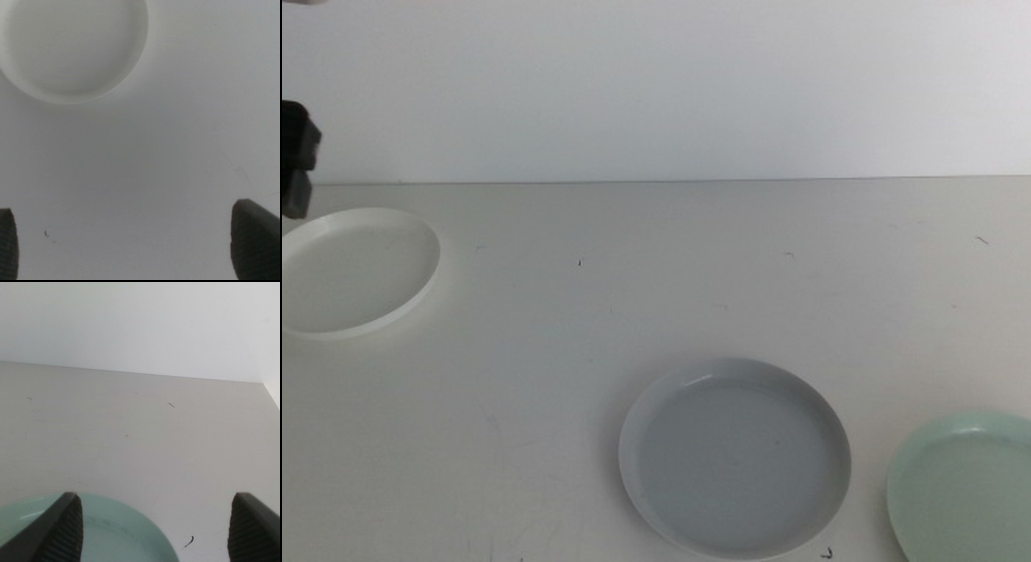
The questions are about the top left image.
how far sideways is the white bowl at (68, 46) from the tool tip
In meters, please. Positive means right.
-0.060

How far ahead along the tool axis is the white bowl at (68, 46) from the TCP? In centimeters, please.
32.7

